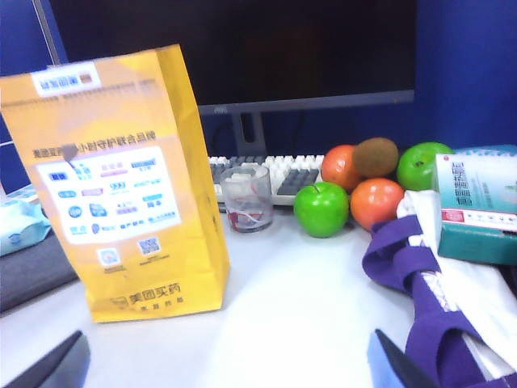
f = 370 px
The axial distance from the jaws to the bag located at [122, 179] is 23.6cm.
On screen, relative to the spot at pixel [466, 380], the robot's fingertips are higher.
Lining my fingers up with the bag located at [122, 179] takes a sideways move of 12.8cm left.
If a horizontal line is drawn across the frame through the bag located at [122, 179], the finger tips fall below it.
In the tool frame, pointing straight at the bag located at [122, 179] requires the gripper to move down.
